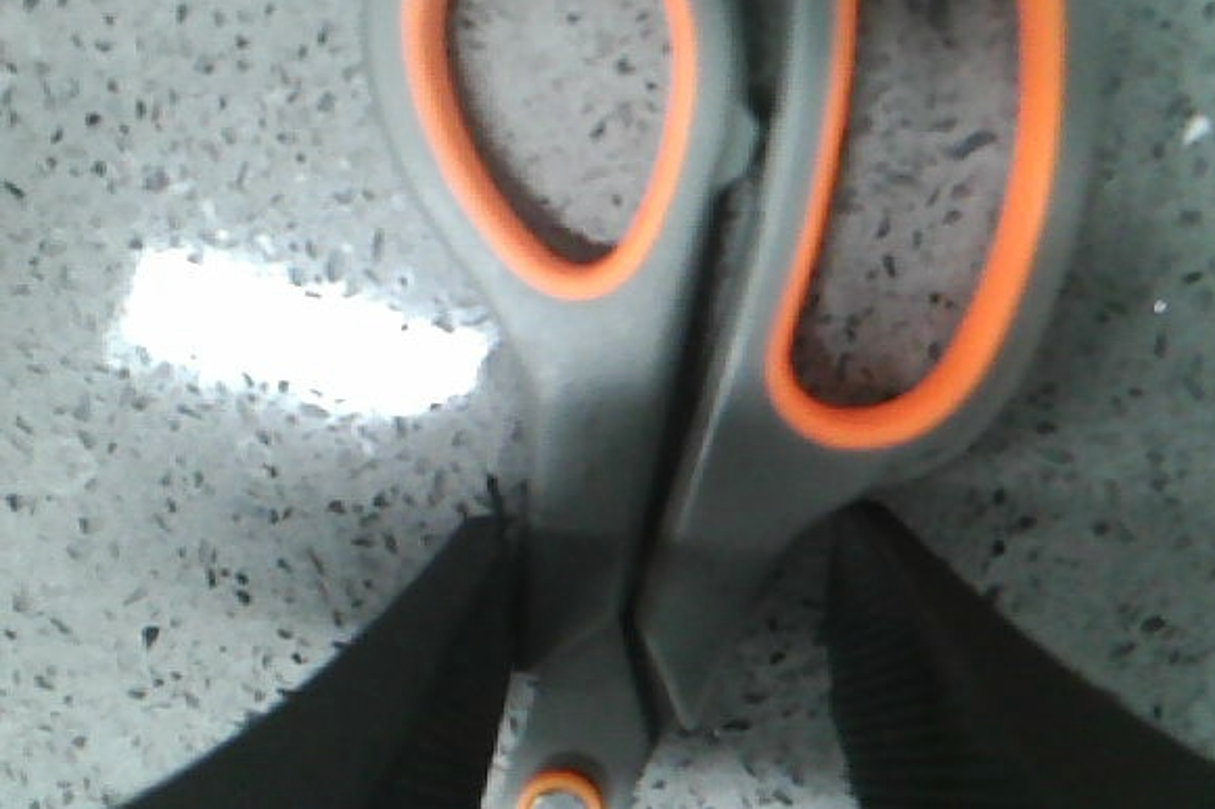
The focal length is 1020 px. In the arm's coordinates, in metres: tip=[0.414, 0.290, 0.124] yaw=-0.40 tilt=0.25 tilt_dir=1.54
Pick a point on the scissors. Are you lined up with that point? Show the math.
Scissors: pixel (609, 394)
Where the gripper would land: (683, 584)
Gap right in the image ≈ -0.008 m
Gap up in the image ≈ 0.023 m
Image right, in the arm's axes = (cos(yaw), sin(yaw)) = (cos(-0.40), sin(-0.40)) = (0.921, -0.389)
Image up, in the arm's axes = (-sin(yaw), cos(yaw)) = (0.389, 0.921)
Move = gap right × image right + gap up × image up = -0.008 × (0.921, -0.389) + 0.023 × (0.389, 0.921) = (0.002, 0.024) m
New position = tip + move = (0.414, 0.290) + (0.002, 0.024) = (0.416, 0.314) m
Distance to move = √(0.002² + 0.024²) = 0.024 m
Lined up (within 0.02 m)? 0.024 ≥ 0.02, so no
